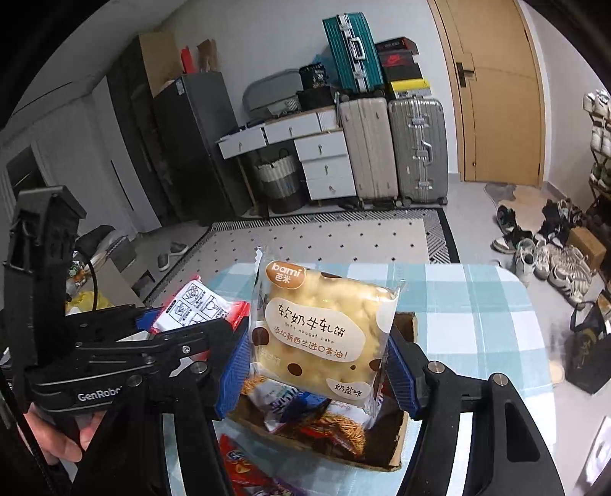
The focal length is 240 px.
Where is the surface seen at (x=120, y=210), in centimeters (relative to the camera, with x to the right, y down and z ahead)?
(-276.4, -76.0, 238.3)

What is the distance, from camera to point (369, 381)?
8.7 centimetres

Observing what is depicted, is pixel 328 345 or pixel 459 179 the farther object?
pixel 459 179

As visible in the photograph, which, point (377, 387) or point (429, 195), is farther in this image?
point (429, 195)

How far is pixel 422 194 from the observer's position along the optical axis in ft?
4.740

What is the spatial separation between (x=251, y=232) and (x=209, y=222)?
29.75 inches

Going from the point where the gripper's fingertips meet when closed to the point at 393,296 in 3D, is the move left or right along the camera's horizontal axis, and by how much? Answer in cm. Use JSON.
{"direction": "right", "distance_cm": 3.0}

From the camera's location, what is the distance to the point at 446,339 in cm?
29.7

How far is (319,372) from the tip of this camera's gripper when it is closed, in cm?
4.0

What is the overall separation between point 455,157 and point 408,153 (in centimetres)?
73.5

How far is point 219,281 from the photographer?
1.831 ft

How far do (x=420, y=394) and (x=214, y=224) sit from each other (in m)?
2.386

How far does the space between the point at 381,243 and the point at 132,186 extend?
3065 millimetres

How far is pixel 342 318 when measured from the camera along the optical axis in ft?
0.295

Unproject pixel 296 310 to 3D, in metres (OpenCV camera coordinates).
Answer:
(-0.008, 0.019, 0.096)

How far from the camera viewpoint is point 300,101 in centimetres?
135.5

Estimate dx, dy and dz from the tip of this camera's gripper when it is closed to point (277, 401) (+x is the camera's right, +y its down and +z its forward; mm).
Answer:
(-43, 110, 86)

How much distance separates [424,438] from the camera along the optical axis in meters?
0.043

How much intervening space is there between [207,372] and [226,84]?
8.206 feet

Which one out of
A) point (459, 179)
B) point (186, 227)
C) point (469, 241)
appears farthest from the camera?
point (186, 227)

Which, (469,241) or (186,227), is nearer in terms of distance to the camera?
(469,241)

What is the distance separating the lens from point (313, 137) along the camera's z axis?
1437mm

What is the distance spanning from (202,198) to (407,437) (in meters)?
2.349

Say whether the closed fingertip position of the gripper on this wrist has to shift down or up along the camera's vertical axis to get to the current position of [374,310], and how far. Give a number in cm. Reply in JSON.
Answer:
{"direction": "up", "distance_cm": 1.9}

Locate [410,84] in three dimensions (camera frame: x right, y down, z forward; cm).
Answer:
(61.1, -116.6, 109.9)

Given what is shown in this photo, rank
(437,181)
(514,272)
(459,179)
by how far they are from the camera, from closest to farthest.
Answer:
(514,272), (437,181), (459,179)

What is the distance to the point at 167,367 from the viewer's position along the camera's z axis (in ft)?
0.284
